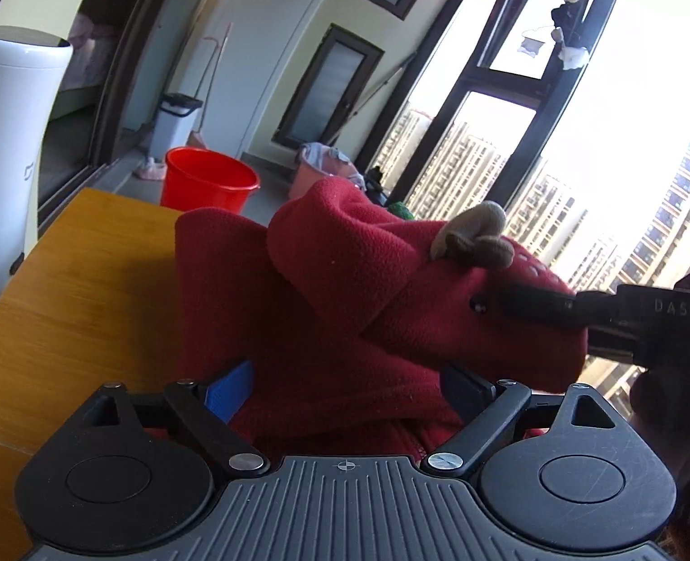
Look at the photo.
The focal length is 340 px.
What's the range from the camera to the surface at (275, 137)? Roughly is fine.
222 centimeters
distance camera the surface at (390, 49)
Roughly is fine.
198 centimeters
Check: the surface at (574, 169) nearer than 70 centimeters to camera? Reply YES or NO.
NO
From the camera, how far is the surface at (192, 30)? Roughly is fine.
152 centimeters
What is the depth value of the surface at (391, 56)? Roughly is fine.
201 centimeters
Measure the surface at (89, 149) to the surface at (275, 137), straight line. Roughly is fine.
138 centimeters
